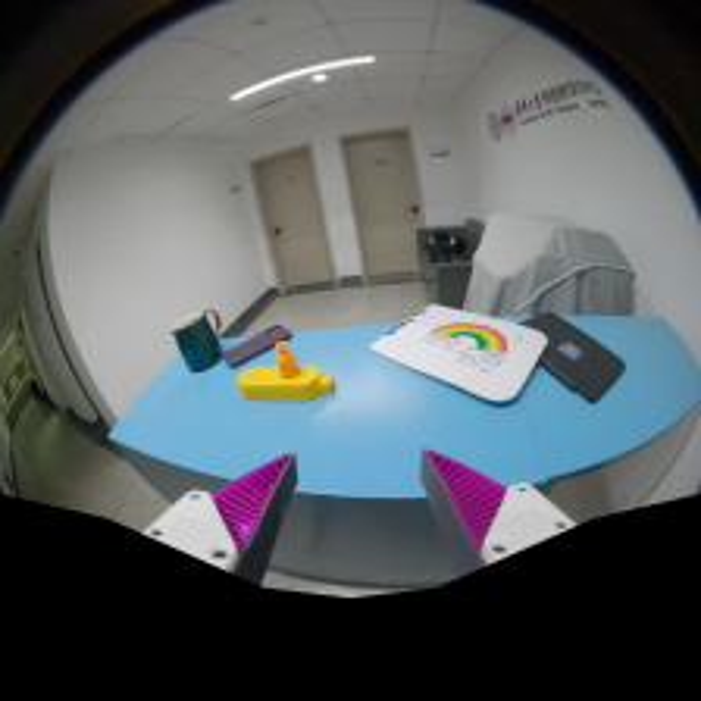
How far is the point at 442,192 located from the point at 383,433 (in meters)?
3.46

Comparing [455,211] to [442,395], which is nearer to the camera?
[442,395]

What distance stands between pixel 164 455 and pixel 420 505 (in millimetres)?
396

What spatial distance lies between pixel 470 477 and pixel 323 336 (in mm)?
514

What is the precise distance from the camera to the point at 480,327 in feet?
1.64

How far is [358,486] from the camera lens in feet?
0.92

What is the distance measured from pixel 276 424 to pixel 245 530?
0.32 metres

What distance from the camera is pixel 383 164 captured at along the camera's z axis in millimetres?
2919

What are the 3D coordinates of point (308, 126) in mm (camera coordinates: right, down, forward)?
(-554, -2889, 2616)

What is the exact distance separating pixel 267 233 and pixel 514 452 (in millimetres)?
3922

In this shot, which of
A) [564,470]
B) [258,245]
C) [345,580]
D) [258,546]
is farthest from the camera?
[258,245]

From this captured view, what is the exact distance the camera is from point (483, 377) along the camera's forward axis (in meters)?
0.38

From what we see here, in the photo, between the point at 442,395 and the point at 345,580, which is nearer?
the point at 442,395

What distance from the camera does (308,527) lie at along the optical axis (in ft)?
1.20

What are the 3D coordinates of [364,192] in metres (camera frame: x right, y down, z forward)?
(0.177, -2.049, 3.155)

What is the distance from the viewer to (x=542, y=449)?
25.7cm

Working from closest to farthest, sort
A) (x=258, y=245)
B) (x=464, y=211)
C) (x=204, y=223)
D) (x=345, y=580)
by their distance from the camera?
1. (x=345, y=580)
2. (x=204, y=223)
3. (x=464, y=211)
4. (x=258, y=245)

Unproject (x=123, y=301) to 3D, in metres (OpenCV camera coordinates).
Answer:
(-1.672, -0.350, 1.452)

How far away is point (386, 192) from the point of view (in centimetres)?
311.9

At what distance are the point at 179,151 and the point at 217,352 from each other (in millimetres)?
2768

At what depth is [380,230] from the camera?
339.7cm

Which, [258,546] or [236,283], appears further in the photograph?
[236,283]

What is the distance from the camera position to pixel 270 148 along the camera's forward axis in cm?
282.3
